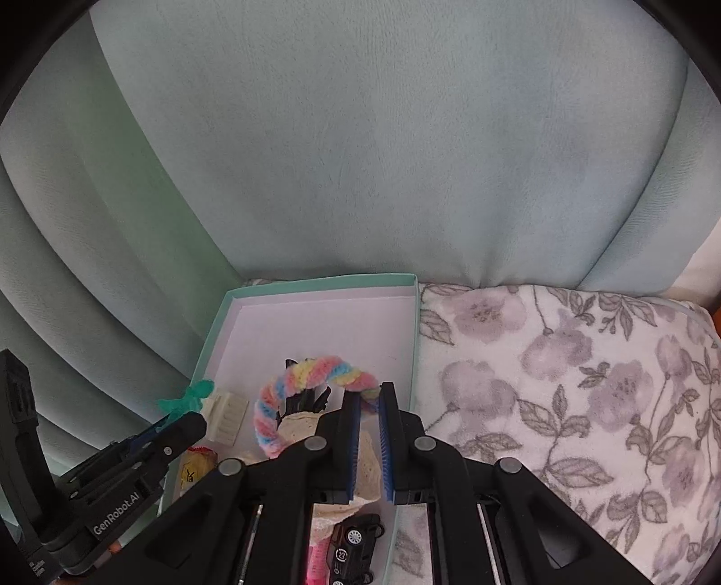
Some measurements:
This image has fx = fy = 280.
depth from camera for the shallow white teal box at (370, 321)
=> 0.26 metres.
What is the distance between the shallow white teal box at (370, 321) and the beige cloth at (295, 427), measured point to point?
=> 0.13 metres.
